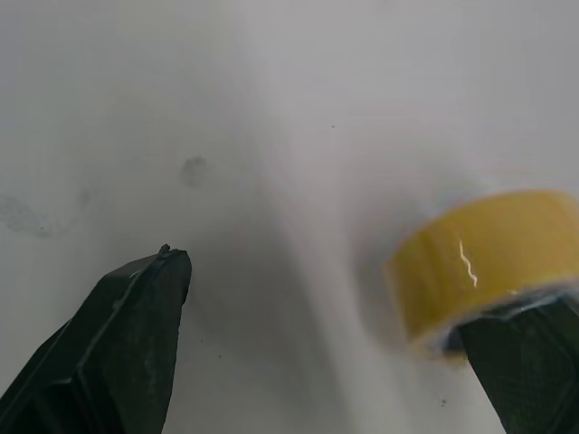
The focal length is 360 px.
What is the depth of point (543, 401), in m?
0.061
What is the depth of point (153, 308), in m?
0.070
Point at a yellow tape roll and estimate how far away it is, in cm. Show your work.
Location: (501, 248)
Edge pixels: (459, 208), (510, 300)
Span in the image = √((510 - 459)² + (300 - 208)²) = 105 px
Physical span ≈ 2.0 cm
Distance = focal length × physical span / span in the image = 360 × 2.0 / 105 = 6.9 cm
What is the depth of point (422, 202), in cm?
9.9
